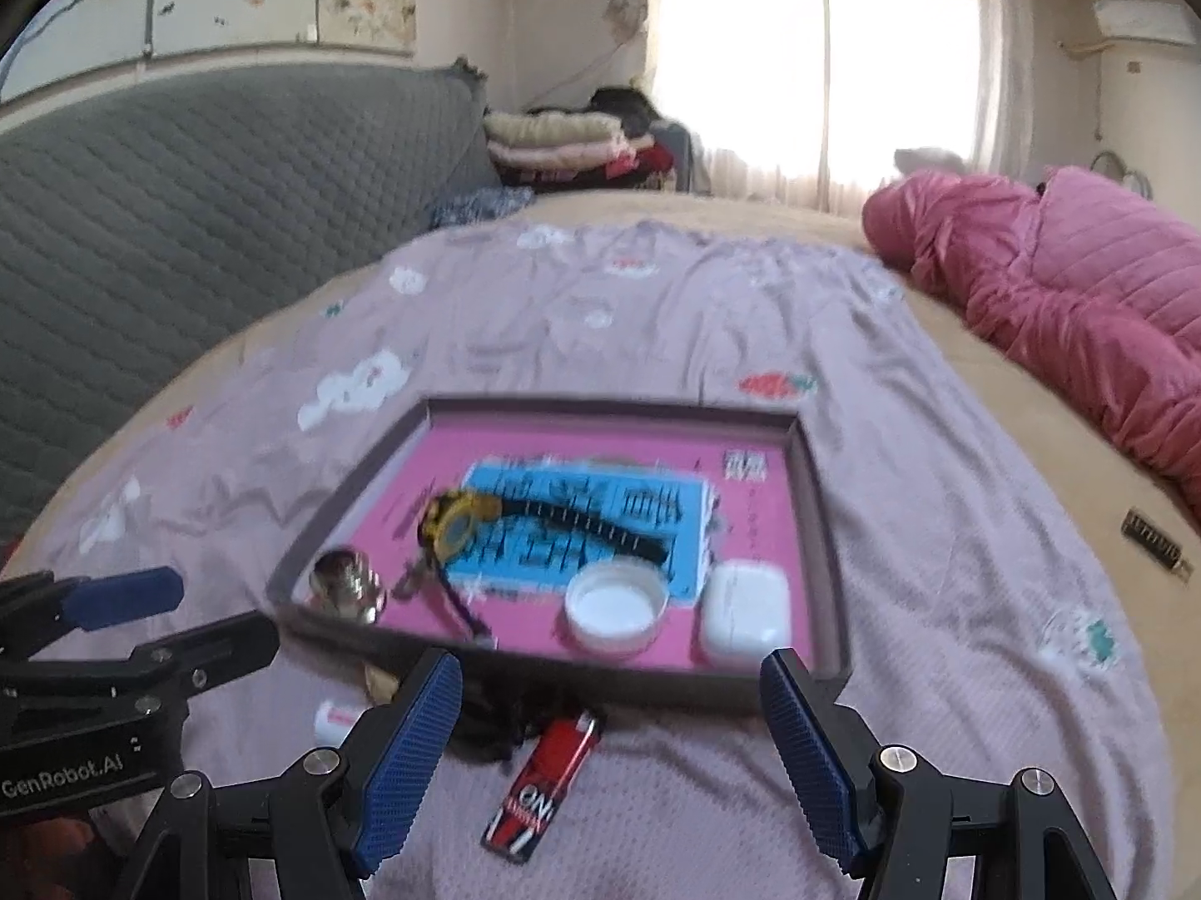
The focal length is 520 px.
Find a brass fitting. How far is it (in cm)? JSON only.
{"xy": [345, 584], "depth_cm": 24.1}
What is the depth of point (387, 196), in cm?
101.7
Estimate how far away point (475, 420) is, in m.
0.403
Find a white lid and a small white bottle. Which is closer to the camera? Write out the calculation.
White lid: pixel (616, 605), depth ≈ 25.6 cm
Small white bottle: pixel (333, 721), depth ≈ 20.1 cm
Depths: 20.1 < 25.6
Answer: small white bottle
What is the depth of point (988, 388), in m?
0.495
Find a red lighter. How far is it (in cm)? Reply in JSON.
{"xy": [545, 775], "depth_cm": 20.0}
